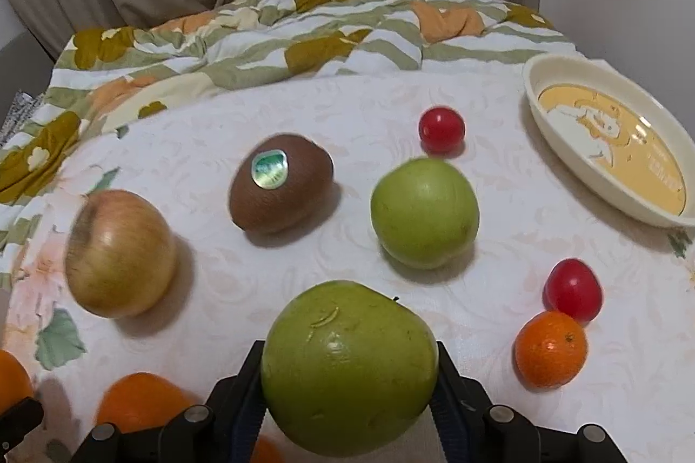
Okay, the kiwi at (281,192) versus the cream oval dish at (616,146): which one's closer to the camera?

The kiwi.

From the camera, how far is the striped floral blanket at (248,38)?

~0.640 meters.

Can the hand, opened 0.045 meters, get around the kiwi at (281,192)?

Nope.

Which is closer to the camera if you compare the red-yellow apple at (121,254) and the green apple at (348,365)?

The green apple.

